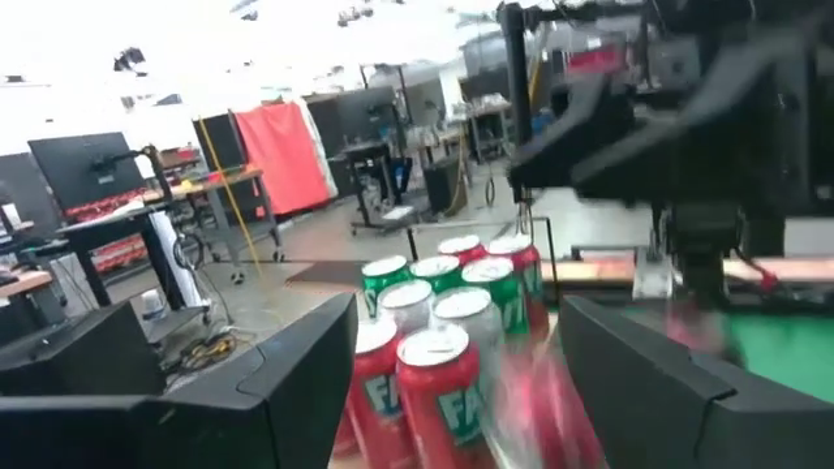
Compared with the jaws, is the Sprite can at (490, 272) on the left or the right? right
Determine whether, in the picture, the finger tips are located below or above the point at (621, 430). Above
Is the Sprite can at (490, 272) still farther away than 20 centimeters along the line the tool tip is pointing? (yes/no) Yes
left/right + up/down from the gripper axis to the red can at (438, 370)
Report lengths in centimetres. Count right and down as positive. 0.2, 13.0
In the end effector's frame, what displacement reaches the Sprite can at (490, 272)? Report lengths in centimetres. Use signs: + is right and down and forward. 5.7, 11.8, 28.2
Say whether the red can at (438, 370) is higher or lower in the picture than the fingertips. Lower
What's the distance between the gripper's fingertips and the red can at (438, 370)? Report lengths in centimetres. 19.5
